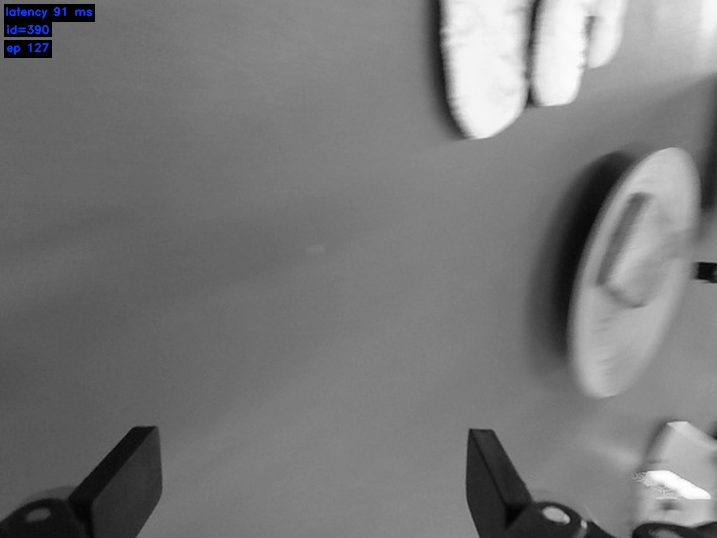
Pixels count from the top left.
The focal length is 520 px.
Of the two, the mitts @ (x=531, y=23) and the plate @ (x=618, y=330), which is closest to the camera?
the mitts
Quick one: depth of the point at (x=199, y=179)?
26.9 centimeters
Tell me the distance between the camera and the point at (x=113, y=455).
13.0 centimeters
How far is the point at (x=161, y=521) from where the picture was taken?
30.1 centimeters
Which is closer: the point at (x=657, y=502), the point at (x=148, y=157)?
the point at (x=148, y=157)
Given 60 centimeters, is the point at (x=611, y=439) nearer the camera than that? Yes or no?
no
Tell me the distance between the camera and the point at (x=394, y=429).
43.2 centimeters
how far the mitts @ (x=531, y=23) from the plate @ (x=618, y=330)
45.1 centimeters
